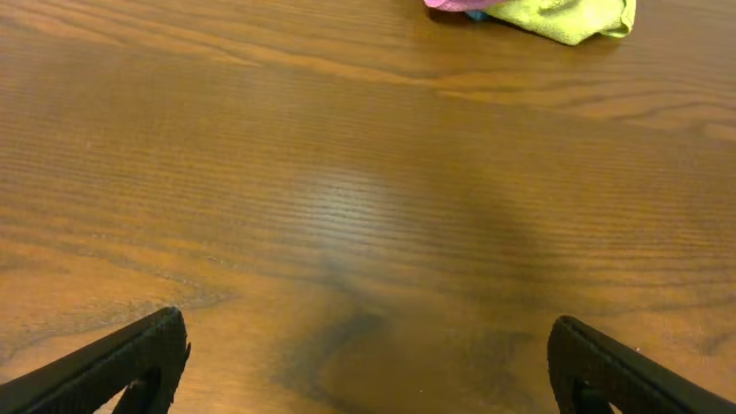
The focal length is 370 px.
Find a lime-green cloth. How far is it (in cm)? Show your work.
Pixel: (566, 21)
Endpoints: (510, 22), (633, 22)
Apparent size = 633 - 510 = 123 px
Actual size: about 11.5 cm
Depth = focal length * actual size / apparent size = 370 * 11.5 / 123 = 34.6 cm
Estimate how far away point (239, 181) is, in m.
0.230
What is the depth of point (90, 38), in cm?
28.1
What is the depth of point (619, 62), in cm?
34.2
